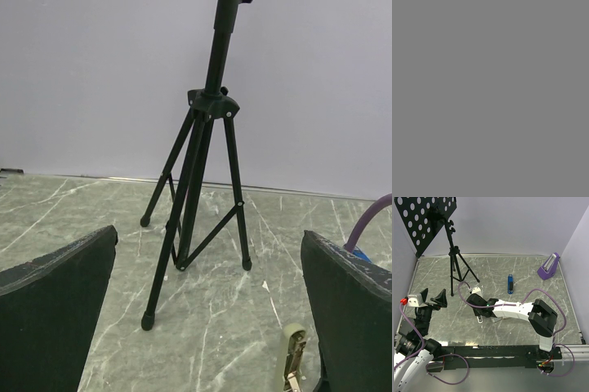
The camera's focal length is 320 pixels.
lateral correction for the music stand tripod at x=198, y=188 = Left.
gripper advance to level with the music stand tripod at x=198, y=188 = 0.221 metres.
